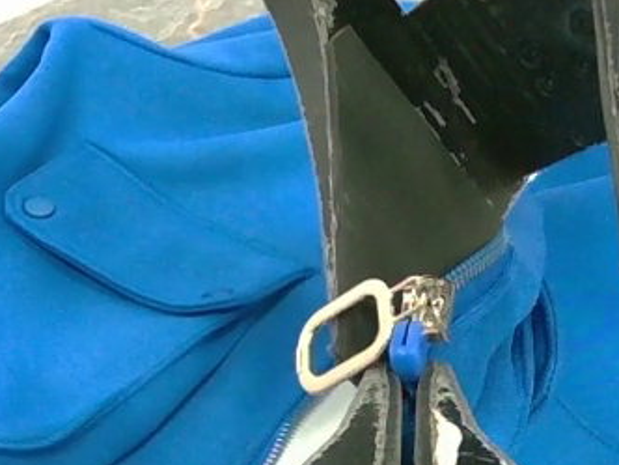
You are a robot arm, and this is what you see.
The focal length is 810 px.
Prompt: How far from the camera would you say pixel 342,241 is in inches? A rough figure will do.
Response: 6 inches

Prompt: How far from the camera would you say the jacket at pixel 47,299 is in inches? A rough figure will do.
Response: 16 inches

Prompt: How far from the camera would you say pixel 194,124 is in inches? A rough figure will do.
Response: 20 inches

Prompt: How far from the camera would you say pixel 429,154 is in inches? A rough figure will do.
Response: 7 inches

